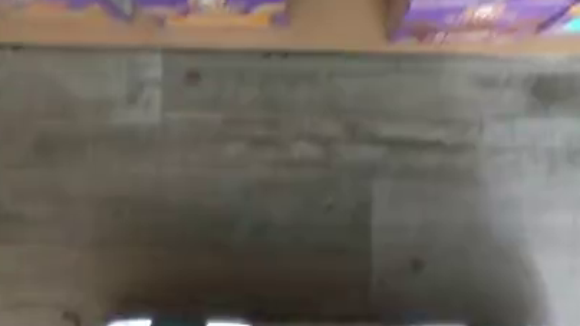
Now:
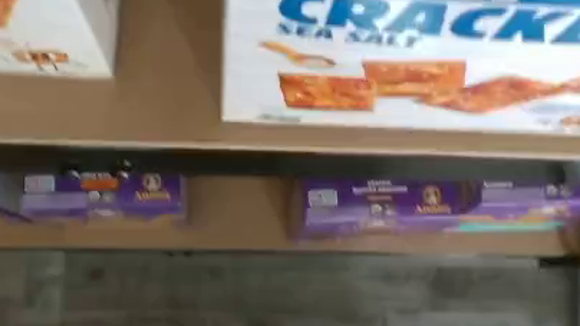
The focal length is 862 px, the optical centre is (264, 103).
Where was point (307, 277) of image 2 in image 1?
[404, 82]
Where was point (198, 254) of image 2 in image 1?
[294, 59]
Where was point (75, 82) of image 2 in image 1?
out of view
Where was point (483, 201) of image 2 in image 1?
out of view
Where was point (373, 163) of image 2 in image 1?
out of view
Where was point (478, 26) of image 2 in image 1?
out of view
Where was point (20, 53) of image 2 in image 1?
out of view
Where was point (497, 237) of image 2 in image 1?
out of view
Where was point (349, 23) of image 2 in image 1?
out of view
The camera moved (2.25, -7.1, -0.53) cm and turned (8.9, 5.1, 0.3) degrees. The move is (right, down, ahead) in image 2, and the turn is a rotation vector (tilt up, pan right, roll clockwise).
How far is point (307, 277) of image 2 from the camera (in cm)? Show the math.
Same point in image 1: (404, 82)
Lens distortion: small
Without the rotation = (404, 82) rotated by (-8.9, -5.1, -0.3) degrees = (327, 216)
Shift in y = 216 − 277 = -61 px
Pixels from centre = 216 − 103 = 113 px
Depth = (focal length × move down − pixels from centre × move ahead) ÷ shift = (862 × (-7.1) − 113 × (-0.53)) ÷ (-61) = (-6120.2 − (-59.89)) ÷ (-61) = -6060.31 ÷ (-61) = 99.3 cm
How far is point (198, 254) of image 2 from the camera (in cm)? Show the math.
Same point in image 1: (294, 59)
Lens distortion: small
Without the rotation = (294, 59) rotated by (-8.9, -5.1, -0.3) degrees = (217, 193)
Shift in y = 193 − 254 = -61 px
Pixels from centre = 193 − 103 = 90 px
Depth = (focal length × move down − pixels from centre × move ahead) ÷ shift = (862 × (-7.1) − 90 × (-0.53)) ÷ (-61) = (-6120.2 − (-47.7)) ÷ (-61) = -6072.5 ÷ (-61) = 99.5 cm
